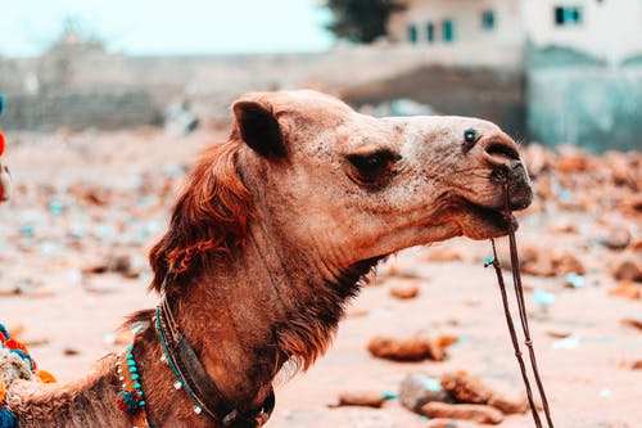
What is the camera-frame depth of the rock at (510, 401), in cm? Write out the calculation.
Edges: (487, 402), (529, 407)
Actual size across the view ≈ 20.7 cm
Size in the image = sqrt((529 - 487)^2 + (407 - 402)^2) = 42 px
Focal length ≈ 860 px
Distance from the camera = focal length * actual size / size in the image = 860 * 20.7 / 42 = 423.9 cm
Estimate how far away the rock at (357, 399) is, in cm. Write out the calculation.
Edges: (336, 398), (387, 399)
Actual size across the view ≈ 27.4 cm
Size in the image = sqrt((387 - 336)^2 + (399 - 398)^2) = 51 px
Distance from the camera = focal length * actual size / size in the image = 860 * 27.4 / 51 = 462.0 cm
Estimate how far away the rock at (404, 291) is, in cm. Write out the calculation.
Edges: (389, 293), (419, 291)
Actual size across the view ≈ 26.7 cm
Size in the image = sqrt((419 - 389)^2 + (293 - 291)^2) = 30 px
Distance from the camera = focal length * actual size / size in the image = 860 * 26.7 / 30 = 765.4 cm
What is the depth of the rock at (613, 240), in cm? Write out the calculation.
Edges: (600, 239), (631, 239)
Actual size across the view ≈ 36.0 cm
Size in the image = 631 - 600 = 31 px
Distance from the camera = focal length * actual size / size in the image = 860 * 36.0 / 31 = 998.7 cm
